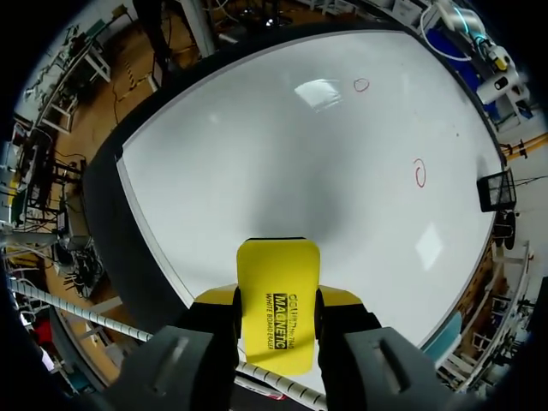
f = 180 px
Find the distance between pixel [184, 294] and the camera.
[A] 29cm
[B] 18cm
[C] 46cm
[B]
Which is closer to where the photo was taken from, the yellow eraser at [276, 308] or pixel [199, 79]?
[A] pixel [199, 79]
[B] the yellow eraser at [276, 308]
[B]
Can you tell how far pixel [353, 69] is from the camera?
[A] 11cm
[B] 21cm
[B]
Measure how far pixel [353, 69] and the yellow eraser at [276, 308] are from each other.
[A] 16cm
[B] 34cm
[B]
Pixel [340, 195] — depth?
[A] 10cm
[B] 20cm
[B]
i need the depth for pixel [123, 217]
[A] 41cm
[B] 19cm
[B]
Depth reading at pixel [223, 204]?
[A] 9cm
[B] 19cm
[B]
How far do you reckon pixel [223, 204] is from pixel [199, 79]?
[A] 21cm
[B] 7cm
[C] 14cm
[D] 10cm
[A]
